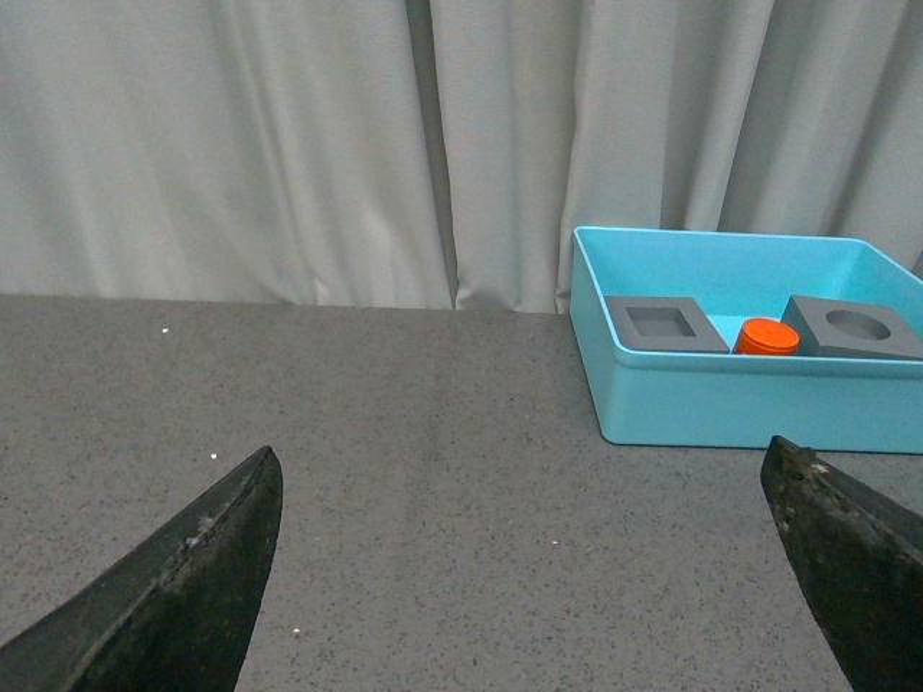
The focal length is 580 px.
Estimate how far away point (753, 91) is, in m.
0.565
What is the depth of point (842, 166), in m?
0.622
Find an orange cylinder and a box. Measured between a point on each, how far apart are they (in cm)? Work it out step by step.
Orange cylinder: pixel (765, 338), depth ~ 49.8 cm
Box: pixel (700, 400), depth ~ 45.3 cm
Difference across the image ~ 9.1 cm
Depth difference = 49.8 - 45.3 = 4.5 cm
Straight-line distance = sqrt(difference across the image**2 + depth difference**2) = sqrt(9.1**2 + 4.5**2) = 10.2 cm
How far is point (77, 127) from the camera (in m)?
0.569
